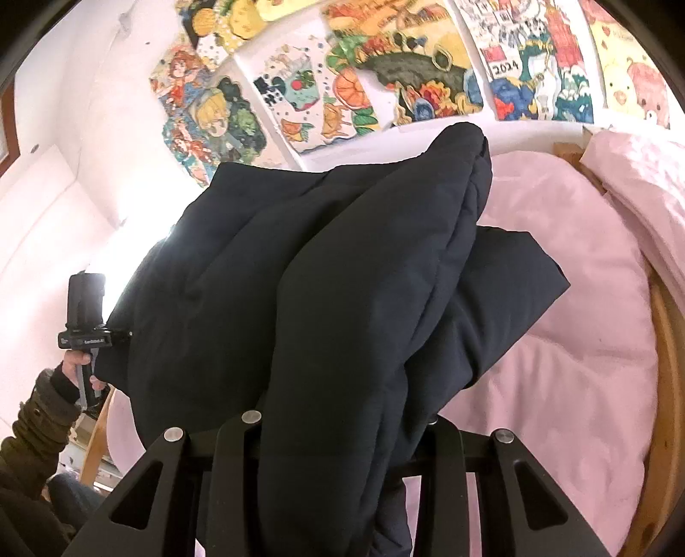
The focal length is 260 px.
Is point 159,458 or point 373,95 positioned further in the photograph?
point 373,95

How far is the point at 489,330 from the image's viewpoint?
3.58 inches

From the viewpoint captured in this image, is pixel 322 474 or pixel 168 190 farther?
pixel 168 190

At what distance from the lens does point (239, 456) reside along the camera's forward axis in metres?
0.061

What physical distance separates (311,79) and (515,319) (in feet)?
2.200

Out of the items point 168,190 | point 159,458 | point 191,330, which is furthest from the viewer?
point 168,190

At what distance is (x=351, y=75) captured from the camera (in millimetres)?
441

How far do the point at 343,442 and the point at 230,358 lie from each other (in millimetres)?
86

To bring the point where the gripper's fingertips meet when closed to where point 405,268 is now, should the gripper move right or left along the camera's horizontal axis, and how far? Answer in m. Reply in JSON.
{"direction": "right", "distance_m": 0.019}

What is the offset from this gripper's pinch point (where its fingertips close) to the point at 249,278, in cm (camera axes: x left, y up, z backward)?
(5.0, 4.6, -1.0)

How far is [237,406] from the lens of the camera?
0.373ft

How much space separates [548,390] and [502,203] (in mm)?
289

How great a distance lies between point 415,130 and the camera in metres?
0.509

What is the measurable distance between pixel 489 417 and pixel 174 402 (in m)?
0.246

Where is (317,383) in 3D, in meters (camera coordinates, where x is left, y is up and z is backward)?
(0.006, -0.024, -0.069)

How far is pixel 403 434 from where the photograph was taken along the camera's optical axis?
7.3 centimetres

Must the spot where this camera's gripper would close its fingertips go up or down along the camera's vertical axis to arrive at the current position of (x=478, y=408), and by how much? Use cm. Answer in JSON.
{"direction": "down", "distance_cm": 6.5}

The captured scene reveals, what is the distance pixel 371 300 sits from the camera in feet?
0.236

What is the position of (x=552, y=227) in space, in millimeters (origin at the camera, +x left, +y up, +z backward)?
(-273, 89, -246)

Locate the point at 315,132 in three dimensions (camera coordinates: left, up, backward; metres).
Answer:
(0.062, 0.430, -0.593)

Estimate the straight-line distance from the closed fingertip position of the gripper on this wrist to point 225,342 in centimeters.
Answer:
6.3

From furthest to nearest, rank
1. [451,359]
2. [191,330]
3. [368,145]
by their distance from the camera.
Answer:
[368,145], [191,330], [451,359]

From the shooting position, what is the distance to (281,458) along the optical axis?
6.1 centimetres

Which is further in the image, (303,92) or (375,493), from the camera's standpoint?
(303,92)

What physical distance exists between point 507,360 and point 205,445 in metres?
0.266

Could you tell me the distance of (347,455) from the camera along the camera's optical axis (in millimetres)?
60

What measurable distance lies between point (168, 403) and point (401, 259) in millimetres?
147
